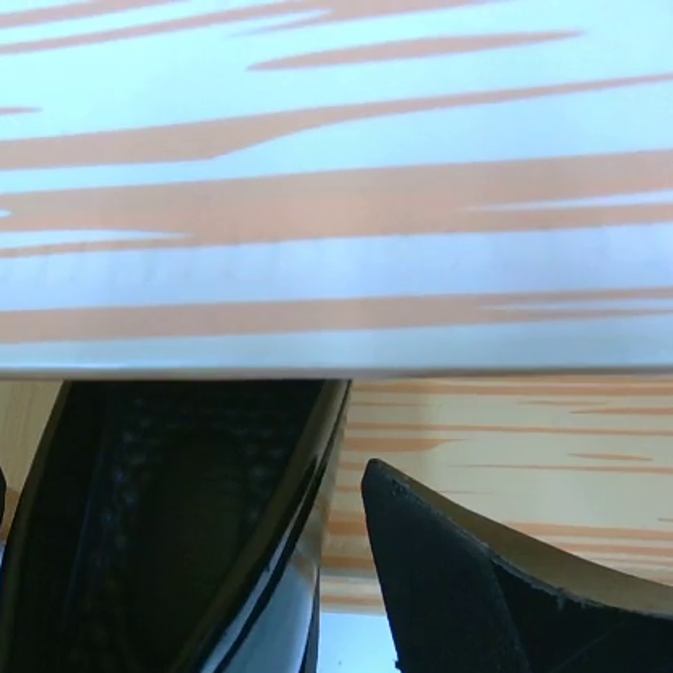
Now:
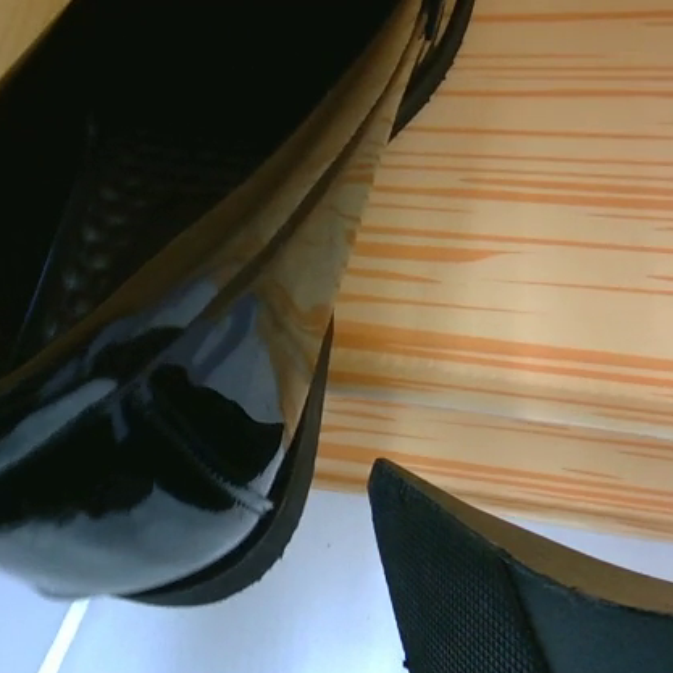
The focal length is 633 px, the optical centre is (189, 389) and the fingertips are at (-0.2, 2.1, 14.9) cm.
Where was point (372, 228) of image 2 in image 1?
[349, 425]
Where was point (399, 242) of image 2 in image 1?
[373, 436]
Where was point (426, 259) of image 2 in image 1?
[395, 449]
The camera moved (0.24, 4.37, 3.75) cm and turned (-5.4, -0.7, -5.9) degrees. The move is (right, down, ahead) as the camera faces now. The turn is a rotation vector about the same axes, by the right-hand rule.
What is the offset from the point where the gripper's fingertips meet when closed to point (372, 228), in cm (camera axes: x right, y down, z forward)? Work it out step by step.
In image 1: (349, 425)
Lens distortion: small
Without the rotation = (349, 425) rotated by (5.4, 0.7, 5.9) degrees = (355, 382)
Disparity in y = 382 - 228 = 154 px
Pixels from centre = 382 - 389 = -7 px
Depth = (focal length * move down - pixels from centre * move ahead) / disparity = (633 * 4.37 - (-7) * 3.75) / 154 = (2766.21 - (-26.25)) / 154 = 2792.46 / 154 = 18.1 cm
Right of the camera = (x - centre x) * depth / focal length = (372 - 189) * 18.1 / 633 = 5.2 cm
Down from the camera = (y - centre y) * depth / focal length = (228 - 389) * 18.1 / 633 = -4.6 cm
From the fingertips = (right, down, depth) - fingertips = (5.2, -4.6, 18.1) - (-0.2, 2.1, 14.9) = (5.4, -6.7, 3.2) cm
If I closed now, would that point be between the fingertips? no
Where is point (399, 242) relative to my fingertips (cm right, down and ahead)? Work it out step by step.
In image 1: (373, 436)
Lens distortion: small
Without the rotation = (373, 436) rotated by (5.4, 0.7, 5.9) degrees = (378, 395)
Disparity in y = 395 - 242 = 153 px
Pixels from centre = 395 - 389 = 6 px
Depth = (focal length * move down - pixels from centre * move ahead) / disparity = (633 * 4.37 - 6 * 3.75) / 153 = (2766.21 - 22.5) / 153 = 2743.71 / 153 = 17.9 cm
Right of the camera = (x - centre x) * depth / focal length = (399 - 189) * 17.9 / 633 = 5.9 cm
Down from the camera = (y - centre y) * depth / focal length = (242 - 389) * 17.9 / 633 = -4.2 cm
From the fingertips = (right, down, depth) - fingertips = (5.9, -4.2, 17.9) - (-0.2, 2.1, 14.9) = (6.1, -6.3, 3.0) cm
If I closed now, would that point be between the fingertips? no
